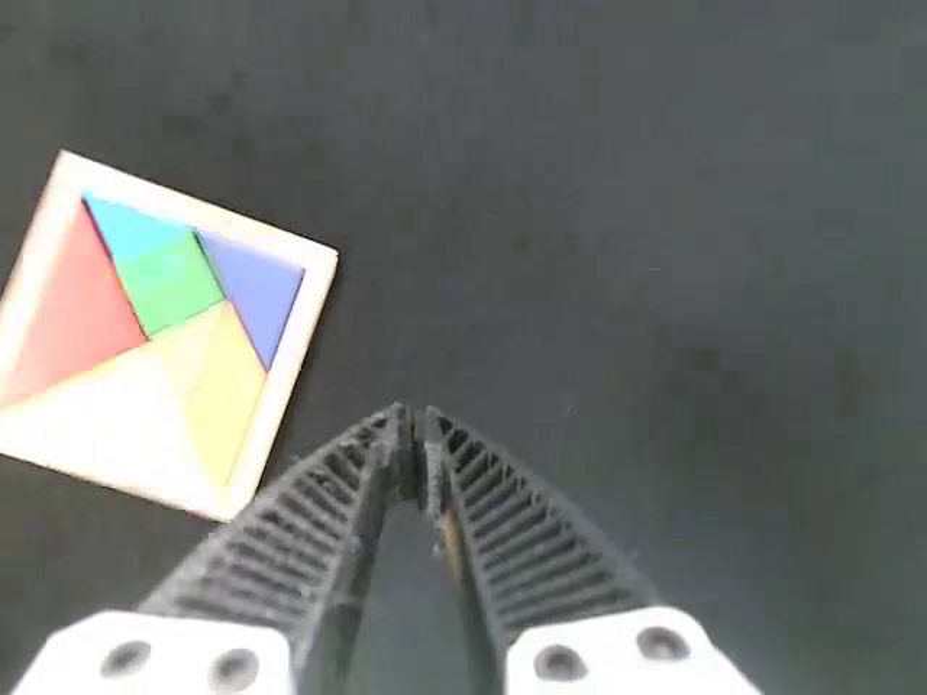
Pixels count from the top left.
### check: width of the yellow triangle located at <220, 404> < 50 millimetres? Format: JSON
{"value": true}

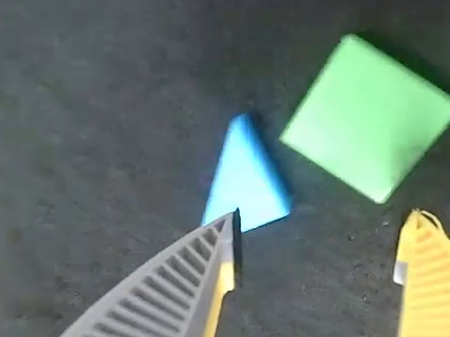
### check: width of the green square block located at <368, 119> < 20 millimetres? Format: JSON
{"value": false}

